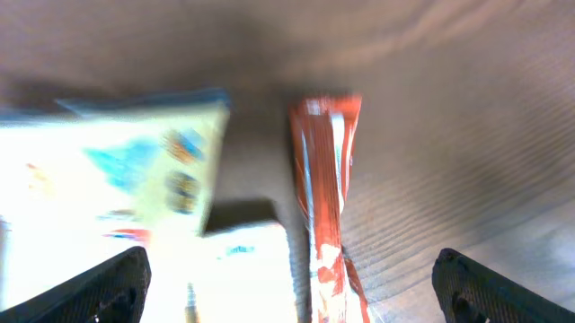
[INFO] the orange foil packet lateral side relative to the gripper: right
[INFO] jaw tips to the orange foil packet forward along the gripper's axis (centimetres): 12.2
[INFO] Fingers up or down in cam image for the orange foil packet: up
